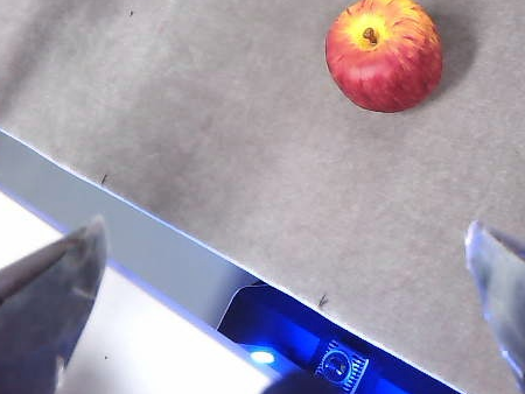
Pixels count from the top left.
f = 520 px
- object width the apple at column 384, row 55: 2.7 inches
